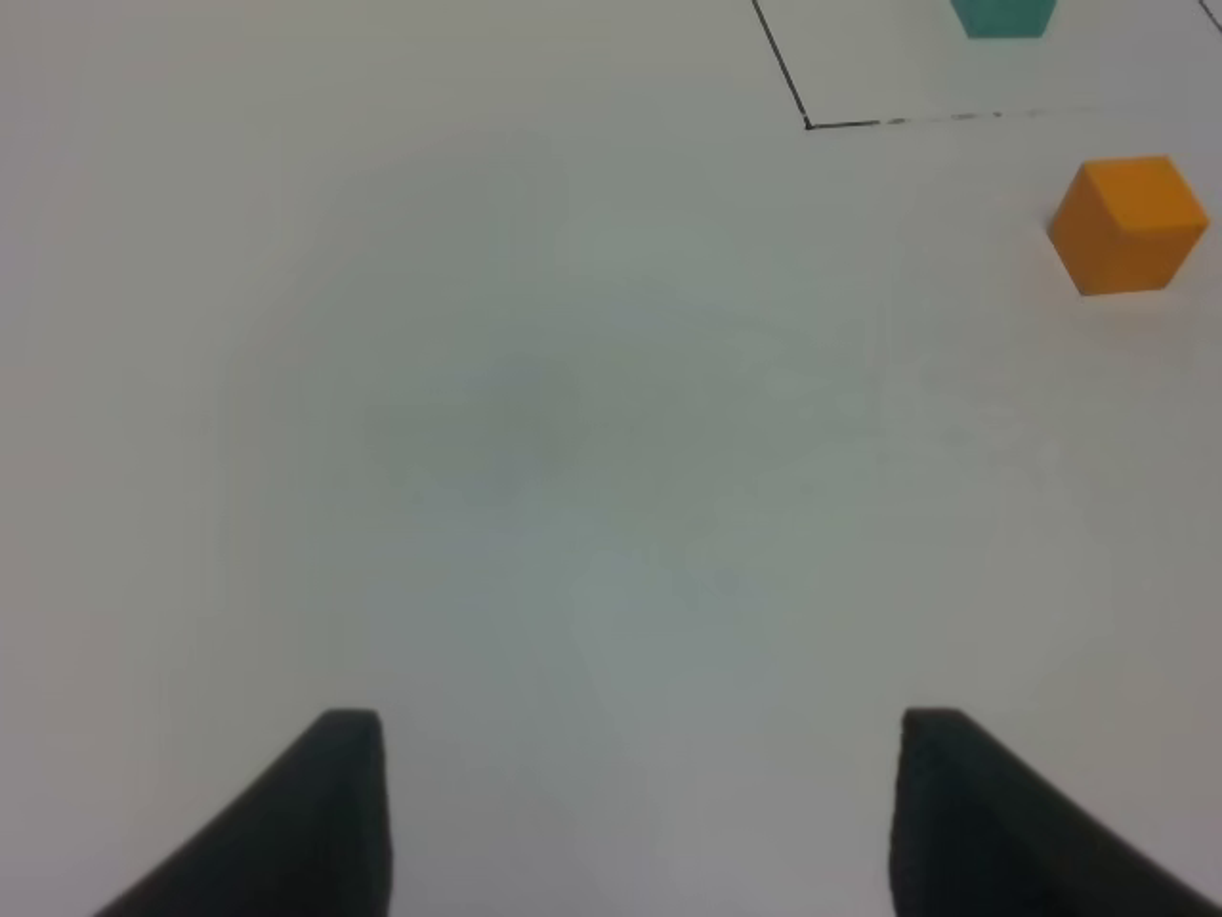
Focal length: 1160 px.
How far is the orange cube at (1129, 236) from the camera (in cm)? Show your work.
Real size ~ 5.3 cm
Opposite edges: (1123, 158), (1134, 291)
Apparent size = sqrt((1134 - 1123)**2 + (291 - 158)**2) = 133 px
Distance = focal length * real size / apparent size = 1160 * 5.3 / 133 = 46.2 cm
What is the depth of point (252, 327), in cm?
44.8
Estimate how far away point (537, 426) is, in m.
0.428
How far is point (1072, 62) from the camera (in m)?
0.567
